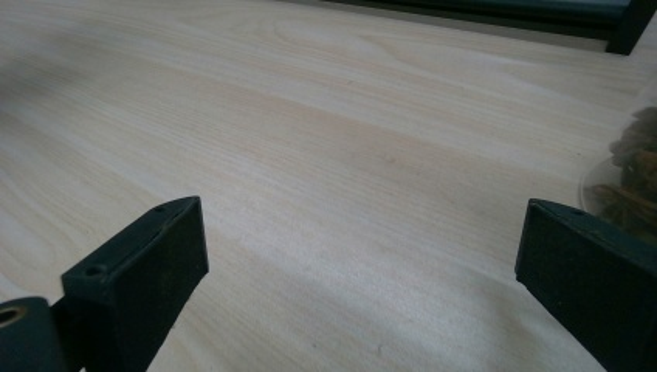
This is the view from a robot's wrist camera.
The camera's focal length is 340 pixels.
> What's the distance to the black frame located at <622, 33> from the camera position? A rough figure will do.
16 cm
